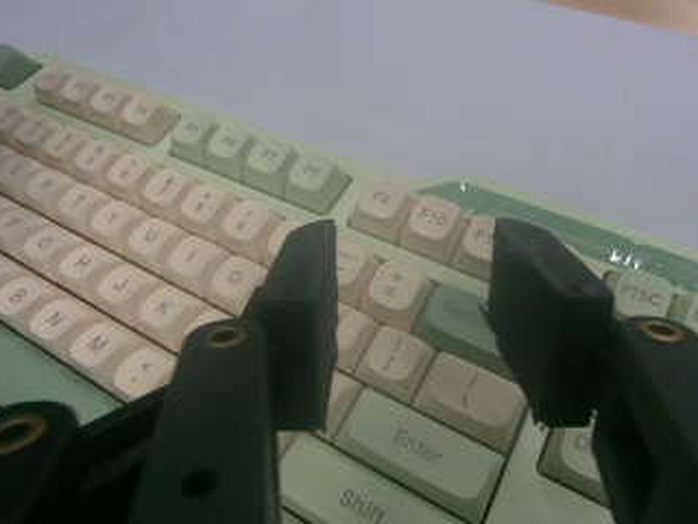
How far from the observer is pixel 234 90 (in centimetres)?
26.7

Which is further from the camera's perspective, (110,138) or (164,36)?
(164,36)

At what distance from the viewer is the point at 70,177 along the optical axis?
191 mm

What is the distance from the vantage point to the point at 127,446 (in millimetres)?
68

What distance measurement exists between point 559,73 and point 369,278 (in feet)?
0.600

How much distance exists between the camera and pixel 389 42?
28.0cm

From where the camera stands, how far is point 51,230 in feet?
0.572

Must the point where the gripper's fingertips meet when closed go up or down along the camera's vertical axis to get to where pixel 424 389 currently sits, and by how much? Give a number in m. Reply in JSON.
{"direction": "down", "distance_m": 0.026}

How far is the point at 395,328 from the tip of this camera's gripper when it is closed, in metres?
0.026

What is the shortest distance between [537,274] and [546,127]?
0.170 metres

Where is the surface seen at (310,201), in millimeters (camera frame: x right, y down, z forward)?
(-13, -21, 167)

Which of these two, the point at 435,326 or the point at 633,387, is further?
the point at 435,326

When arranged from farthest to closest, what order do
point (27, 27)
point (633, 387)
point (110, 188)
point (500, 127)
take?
point (27, 27), point (500, 127), point (110, 188), point (633, 387)

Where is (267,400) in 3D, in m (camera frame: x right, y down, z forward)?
(-0.010, 0.018, 0.062)

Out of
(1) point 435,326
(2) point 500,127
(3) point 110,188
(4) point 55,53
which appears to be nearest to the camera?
(1) point 435,326

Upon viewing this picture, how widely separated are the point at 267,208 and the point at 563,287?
0.359 ft

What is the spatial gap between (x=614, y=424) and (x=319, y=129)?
0.201 metres

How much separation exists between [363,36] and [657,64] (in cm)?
16.7

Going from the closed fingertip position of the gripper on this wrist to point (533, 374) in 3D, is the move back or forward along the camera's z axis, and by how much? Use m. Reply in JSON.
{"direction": "back", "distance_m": 0.029}

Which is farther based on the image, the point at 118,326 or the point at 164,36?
the point at 164,36

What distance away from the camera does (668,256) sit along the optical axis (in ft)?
0.458

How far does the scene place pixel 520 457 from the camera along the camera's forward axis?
0.380 ft

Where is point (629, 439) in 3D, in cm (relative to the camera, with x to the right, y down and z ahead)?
(4.2, 2.7, 6.8)

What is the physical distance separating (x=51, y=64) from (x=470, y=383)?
251 millimetres

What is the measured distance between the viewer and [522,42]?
0.268 metres

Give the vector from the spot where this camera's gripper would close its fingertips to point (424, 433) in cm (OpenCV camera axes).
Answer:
(0.3, 3.5, 0.8)

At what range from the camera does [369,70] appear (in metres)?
0.266
